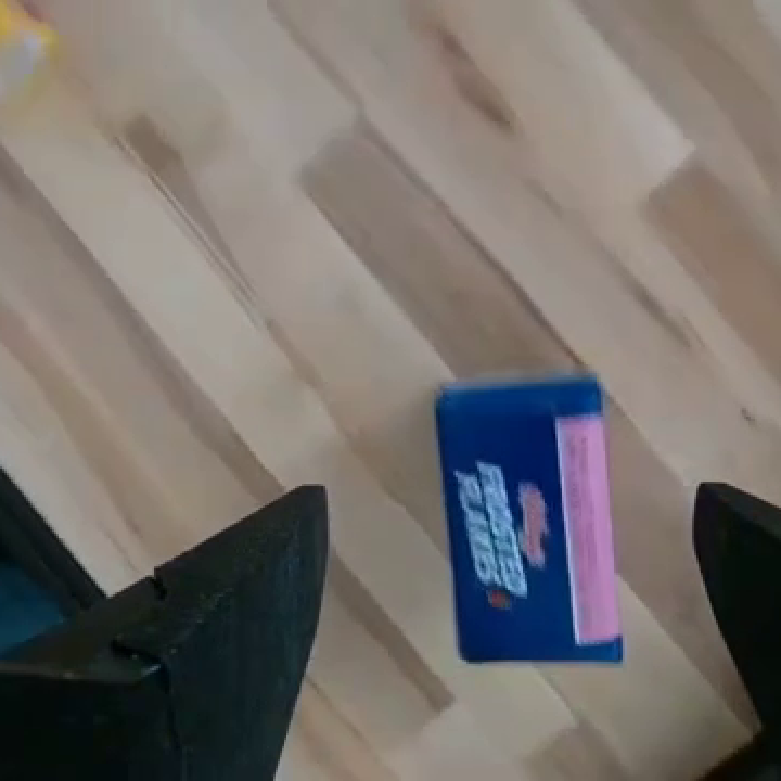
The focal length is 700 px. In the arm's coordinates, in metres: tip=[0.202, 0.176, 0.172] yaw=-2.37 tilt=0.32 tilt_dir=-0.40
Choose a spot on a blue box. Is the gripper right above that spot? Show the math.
Blue box: at (534, 521)
Where the gripper would land: (532, 452)
Error right in the picture ≈ 0.002 m
Error up in the picture ≈ -0.017 m
Picture right, in the arm's axes = (cos(yaw), sin(yaw)) = (cos(-2.37), sin(-2.37)) = (-0.717, -0.697)
Picture up, in the arm's axes = (-sin(yaw), cos(yaw)) = (0.697, -0.717)
Move = error right · picture right + error up · picture up = 0.002 · (-0.717, -0.697) + (-0.017) · (0.697, -0.717) = (-0.013, 0.011) m
Target = tip + move = (0.202, 0.176) + (-0.013, 0.011) = (0.189, 0.187) m
Distance to move = √((-0.013)² + 0.011²) = 0.017 m
Lined up (within 0.02 m)? 0.017 < 0.02, so yes
